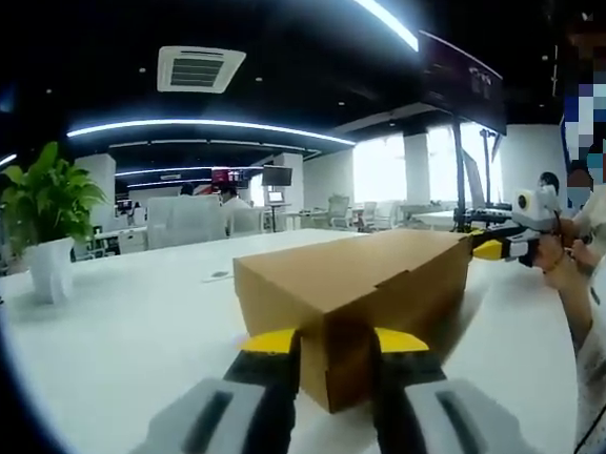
Compared with point (x=183, y=147), is point (x=404, y=273) farther from the camera? Answer yes or no.

no

What's the as-the-crow-flies distance from point (x=231, y=99) to point (x=172, y=236)? Give it in feet.

~9.7ft

I'd like to know which is nearer the camera: point (x=295, y=304) or point (x=172, y=236).

point (x=295, y=304)

Which of point (x=231, y=99) and point (x=203, y=69) is at the greater distance from the camera?

point (x=231, y=99)

What's the distance from my viewpoint to point (x=340, y=203)? Give it in feet.

~11.3ft

